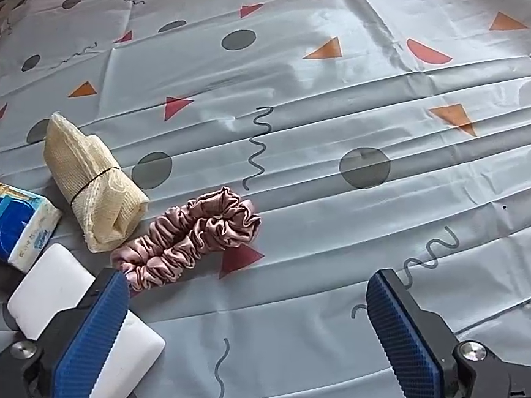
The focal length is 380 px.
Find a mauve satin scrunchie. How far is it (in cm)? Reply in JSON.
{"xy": [210, 223], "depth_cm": 20.1}
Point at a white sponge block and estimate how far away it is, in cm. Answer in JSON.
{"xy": [57, 280], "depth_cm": 19.4}
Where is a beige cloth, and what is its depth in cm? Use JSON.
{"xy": [104, 198], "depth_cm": 21.0}
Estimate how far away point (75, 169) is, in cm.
23.7
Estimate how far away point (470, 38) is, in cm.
25.5
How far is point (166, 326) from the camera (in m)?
0.188
